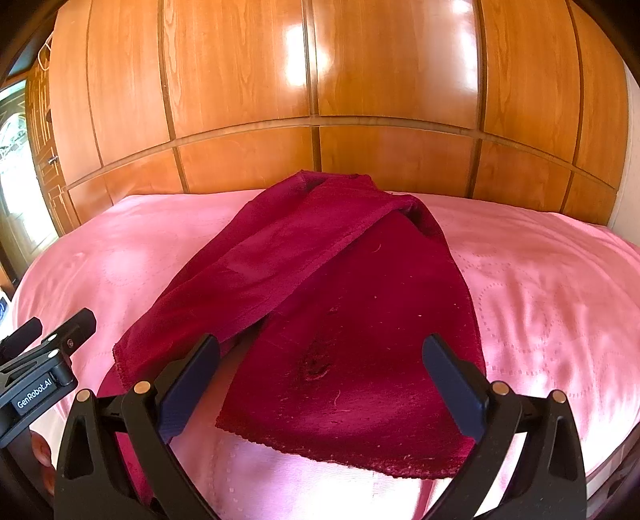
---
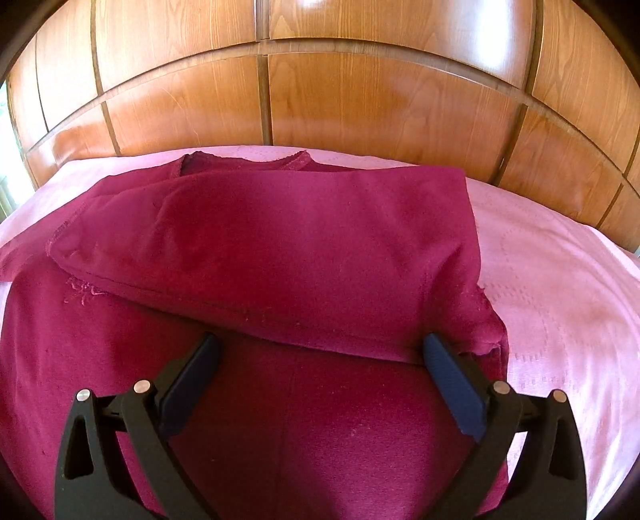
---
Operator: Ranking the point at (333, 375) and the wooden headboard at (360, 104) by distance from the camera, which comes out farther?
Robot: wooden headboard at (360, 104)
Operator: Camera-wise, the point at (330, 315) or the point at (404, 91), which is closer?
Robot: point at (330, 315)
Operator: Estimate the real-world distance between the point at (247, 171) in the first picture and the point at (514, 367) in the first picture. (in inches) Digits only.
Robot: 24.2
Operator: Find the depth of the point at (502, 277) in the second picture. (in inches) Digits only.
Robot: 6.1
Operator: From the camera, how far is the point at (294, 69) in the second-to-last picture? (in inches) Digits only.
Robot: 15.3
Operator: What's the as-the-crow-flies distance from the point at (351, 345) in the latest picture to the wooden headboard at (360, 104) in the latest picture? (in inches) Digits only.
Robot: 12.4
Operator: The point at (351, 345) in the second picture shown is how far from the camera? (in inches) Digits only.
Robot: 4.1
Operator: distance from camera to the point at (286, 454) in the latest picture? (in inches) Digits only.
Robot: 3.0
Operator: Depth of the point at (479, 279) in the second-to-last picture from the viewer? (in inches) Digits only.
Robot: 9.6
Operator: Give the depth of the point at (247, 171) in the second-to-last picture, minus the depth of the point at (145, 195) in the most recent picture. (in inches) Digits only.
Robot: 15.2
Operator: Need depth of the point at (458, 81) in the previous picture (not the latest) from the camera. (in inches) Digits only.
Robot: 13.8
